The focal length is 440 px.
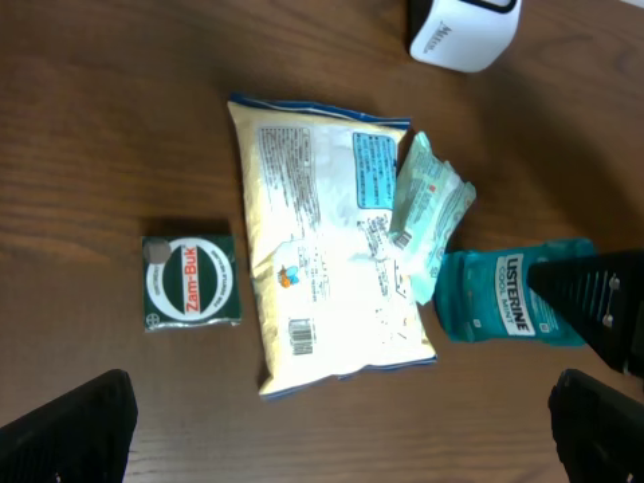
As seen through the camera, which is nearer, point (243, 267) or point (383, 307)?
point (383, 307)

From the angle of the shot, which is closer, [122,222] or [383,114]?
[122,222]

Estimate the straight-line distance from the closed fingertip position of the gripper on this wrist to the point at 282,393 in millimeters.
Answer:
243

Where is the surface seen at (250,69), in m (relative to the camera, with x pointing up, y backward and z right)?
(0.142, -0.362, -0.059)

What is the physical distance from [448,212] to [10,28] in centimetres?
35.4

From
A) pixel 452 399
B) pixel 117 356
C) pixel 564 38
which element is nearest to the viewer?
pixel 117 356

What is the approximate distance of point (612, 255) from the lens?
221 mm

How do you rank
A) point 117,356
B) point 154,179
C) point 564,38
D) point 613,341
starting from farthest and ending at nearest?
point 564,38 → point 154,179 → point 117,356 → point 613,341

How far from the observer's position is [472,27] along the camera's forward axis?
37.5 centimetres

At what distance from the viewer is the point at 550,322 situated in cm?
27.0

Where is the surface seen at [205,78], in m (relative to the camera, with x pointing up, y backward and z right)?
(0.129, -0.349, -0.092)

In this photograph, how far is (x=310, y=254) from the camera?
1.007 feet

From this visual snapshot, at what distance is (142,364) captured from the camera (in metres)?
0.30

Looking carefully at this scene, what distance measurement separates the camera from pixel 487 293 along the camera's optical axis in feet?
1.03

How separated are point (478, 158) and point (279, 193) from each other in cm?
22.2

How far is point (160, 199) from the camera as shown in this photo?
323mm

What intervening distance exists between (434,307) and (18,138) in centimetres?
33.9

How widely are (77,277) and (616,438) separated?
31.3 cm

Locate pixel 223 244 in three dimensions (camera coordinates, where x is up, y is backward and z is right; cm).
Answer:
(-0.2, -30.9, -6.9)

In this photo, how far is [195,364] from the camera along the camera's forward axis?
31.2 centimetres

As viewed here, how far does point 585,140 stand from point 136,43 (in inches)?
18.06

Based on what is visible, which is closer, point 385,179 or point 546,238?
point 385,179

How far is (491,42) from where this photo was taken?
39.1 cm

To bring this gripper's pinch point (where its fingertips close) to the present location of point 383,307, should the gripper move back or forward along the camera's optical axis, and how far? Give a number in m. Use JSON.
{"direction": "forward", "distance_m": 0.210}

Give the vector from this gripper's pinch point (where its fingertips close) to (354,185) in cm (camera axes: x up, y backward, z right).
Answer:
(7.1, -19.7, 1.9)

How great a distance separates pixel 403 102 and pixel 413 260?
0.512 feet

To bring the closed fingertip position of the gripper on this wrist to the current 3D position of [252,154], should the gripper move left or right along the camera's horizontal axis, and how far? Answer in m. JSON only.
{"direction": "left", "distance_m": 0.050}
